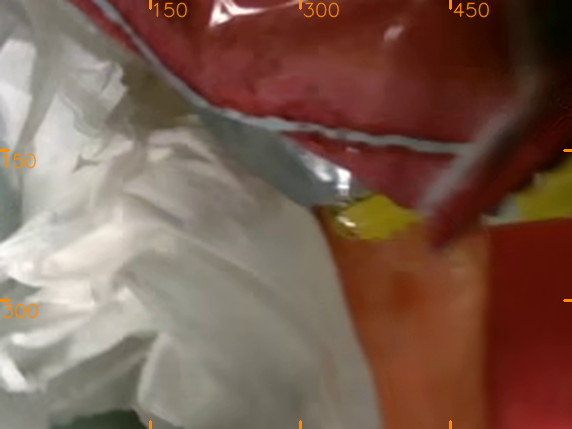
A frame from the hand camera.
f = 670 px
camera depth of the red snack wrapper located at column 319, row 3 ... 63 millimetres
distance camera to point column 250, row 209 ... 102 millimetres
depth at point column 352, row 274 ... 119 millimetres
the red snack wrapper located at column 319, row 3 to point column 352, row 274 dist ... 64 millimetres
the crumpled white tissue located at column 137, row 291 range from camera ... 101 millimetres
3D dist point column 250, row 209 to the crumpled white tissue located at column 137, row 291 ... 21 millimetres
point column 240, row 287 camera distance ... 103 millimetres
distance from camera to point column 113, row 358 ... 107 millimetres
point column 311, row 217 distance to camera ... 106 millimetres
